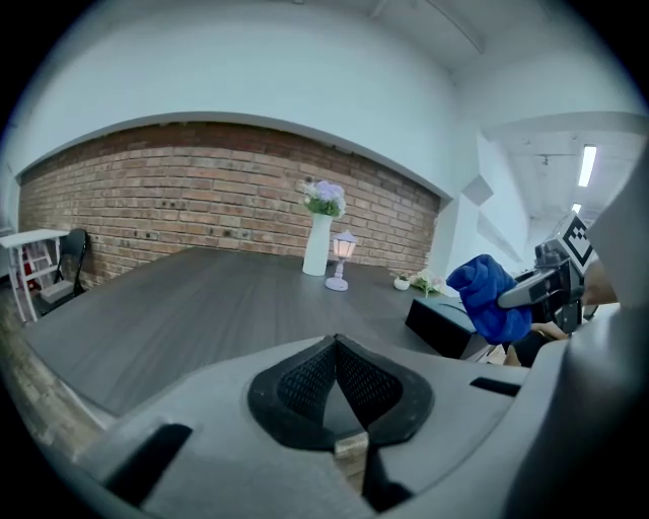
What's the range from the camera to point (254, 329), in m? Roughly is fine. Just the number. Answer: 0.23
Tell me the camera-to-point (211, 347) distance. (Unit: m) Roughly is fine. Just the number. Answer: 0.16
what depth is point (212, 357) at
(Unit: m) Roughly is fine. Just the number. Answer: 0.15
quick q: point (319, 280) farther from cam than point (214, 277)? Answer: yes
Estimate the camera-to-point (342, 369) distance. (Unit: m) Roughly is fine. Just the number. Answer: 0.09
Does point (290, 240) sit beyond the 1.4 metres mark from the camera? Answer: no
